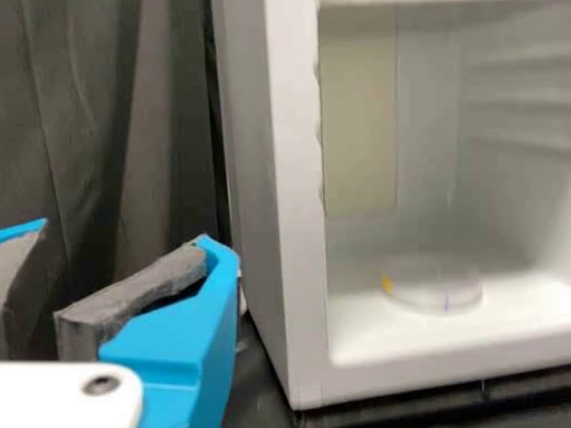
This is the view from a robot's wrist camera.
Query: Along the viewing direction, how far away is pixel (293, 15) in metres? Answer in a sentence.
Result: The range from the camera to pixel (293, 15) is 0.28 m.
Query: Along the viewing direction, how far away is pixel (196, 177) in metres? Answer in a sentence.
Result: The range from the camera to pixel (196, 177) is 0.71 m.
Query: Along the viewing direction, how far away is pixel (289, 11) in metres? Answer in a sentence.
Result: The range from the camera to pixel (289, 11) is 0.28 m.
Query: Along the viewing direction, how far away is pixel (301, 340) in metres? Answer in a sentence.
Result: The range from the camera to pixel (301, 340) is 0.33 m.
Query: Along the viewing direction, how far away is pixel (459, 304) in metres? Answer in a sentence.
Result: The range from the camera to pixel (459, 304) is 0.36 m.
